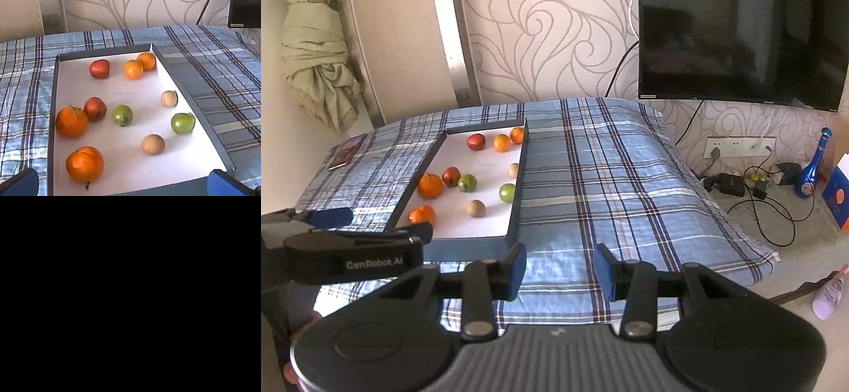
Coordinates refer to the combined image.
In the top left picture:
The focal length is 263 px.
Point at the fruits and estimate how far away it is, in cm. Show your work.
Pixel: (120, 114)
Endpoints: (111, 115), (132, 115)
Apparent size = 132 - 111 = 21 px
Physical size ≈ 2.7 cm
Distance from the camera = focal length * physical size / apparent size = 263 * 2.7 / 21 = 33.8 cm
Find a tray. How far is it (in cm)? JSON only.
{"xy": [191, 105], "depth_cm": 32.1}
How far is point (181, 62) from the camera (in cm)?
48.3
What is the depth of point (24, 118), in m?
0.373
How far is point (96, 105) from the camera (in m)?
0.340
